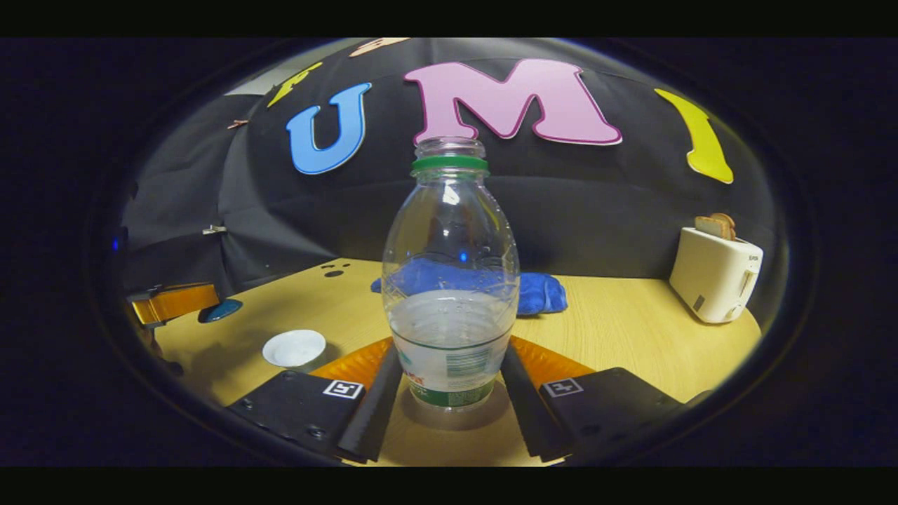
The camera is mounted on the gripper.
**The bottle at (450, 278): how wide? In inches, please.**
Side to side, the width of the bottle at (450, 278) is about 2.4 inches.

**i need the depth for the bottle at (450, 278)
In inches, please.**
Relative to the camera, the bottle at (450, 278) sits at a depth of 3.3 inches.

